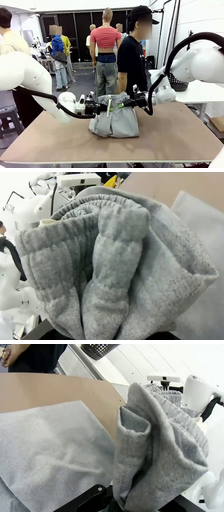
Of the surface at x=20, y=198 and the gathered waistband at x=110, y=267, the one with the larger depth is the surface at x=20, y=198.
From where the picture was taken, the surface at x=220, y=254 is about 212 mm away.
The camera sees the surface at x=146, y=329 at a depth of 72 mm.
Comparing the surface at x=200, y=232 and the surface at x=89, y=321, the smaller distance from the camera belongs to the surface at x=89, y=321.
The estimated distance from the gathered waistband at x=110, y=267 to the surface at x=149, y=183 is 508 mm.
